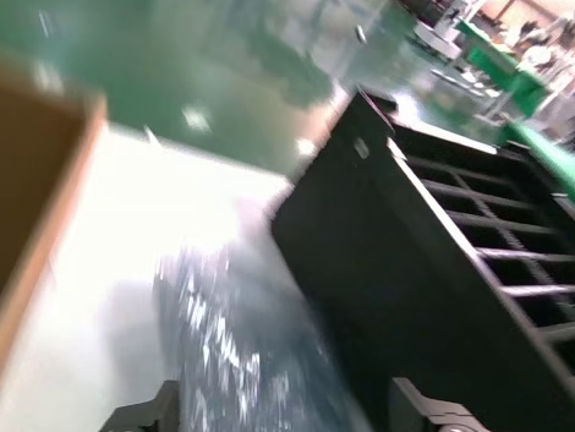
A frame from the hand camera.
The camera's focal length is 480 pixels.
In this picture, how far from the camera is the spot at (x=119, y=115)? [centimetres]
174.2 centimetres
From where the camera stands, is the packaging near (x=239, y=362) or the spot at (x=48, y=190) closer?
The spot at (x=48, y=190)
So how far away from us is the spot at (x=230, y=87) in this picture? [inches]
95.7 inches
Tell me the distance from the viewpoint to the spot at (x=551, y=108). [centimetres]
547.0 centimetres
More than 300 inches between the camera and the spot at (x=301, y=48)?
No
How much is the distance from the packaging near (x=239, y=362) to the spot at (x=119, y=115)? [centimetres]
157.8 centimetres
